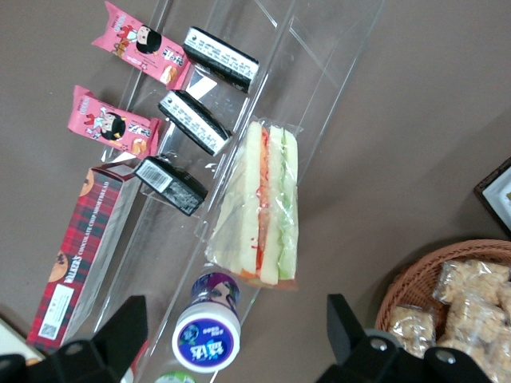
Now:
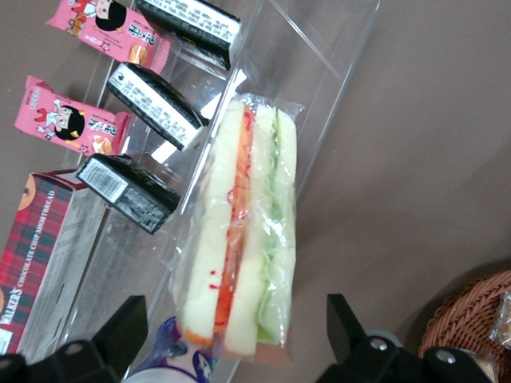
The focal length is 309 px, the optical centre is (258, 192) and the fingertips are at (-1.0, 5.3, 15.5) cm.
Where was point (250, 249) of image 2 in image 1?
[272, 226]
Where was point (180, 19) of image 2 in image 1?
[215, 60]
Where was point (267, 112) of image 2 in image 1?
[277, 131]
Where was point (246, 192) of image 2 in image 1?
[267, 190]
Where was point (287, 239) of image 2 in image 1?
[293, 220]
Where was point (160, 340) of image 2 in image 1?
[200, 288]
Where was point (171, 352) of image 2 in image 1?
[211, 295]
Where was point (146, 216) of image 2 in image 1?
[185, 203]
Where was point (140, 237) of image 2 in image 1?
[172, 218]
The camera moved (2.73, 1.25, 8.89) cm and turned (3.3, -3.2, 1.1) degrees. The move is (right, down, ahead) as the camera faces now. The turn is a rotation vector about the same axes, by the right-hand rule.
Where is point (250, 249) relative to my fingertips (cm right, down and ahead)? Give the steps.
Same point in image 1: (272, 226)
Lens distortion: small
Corrected for the turn = (272, 226) rotated by (-3.3, 3.2, -1.1) degrees = (290, 244)
Shift in x = 290 - 250 = 40 px
Pixels from centre = 290 - 258 = 32 px
Depth = (focal length · move right - pixels from centre · move ahead) / shift = (309 · 2.73 - 32 · 8.89) / 40 = (843.57 - 284.48) / 40 = 559.09 / 40 = 14.0 cm
Right of the camera = (x - centre x) · depth / focal length = (250 - 258) · 14.0 / 309 = -0.4 cm
Down from the camera = (y - centre y) · depth / focal length = (249 - 192) · 14.0 / 309 = 2.6 cm
From the fingertips = (right, down, depth) - fingertips = (-0.4, 2.6, 14.0) - (-1.0, 5.3, 15.5) = (0.6, -2.7, -1.5) cm
If I closed now, would that point be between the fingertips? no
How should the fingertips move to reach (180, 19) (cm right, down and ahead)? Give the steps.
Same point in image 1: (215, 60)
Lens distortion: small
Corrected for the turn = (215, 60) rotated by (-3.3, 3.2, -1.1) degrees = (231, 82)
Shift in y = 82 - 19 = 63 px
Pixels from centre = 82 - 192 = -110 px
Depth = (focal length · move down - pixels from centre · move ahead) / shift = (309 · 1.25 - (-110) · 8.89) / 63 = (386.25 - (-977.9)) / 63 = 1364.15 / 63 = 21.7 cm
Right of the camera = (x - centre x) · depth / focal length = (180 - 258) · 21.7 / 309 = -5.5 cm
Down from the camera = (y - centre y) · depth / focal length = (19 - 192) · 21.7 / 309 = -12.1 cm
From the fingertips = (right, down, depth) - fingertips = (-5.5, -12.1, 21.7) - (-1.0, 5.3, 15.5) = (-4.5, -17.4, 6.2) cm
If I closed now, would that point be between the fingertips? no
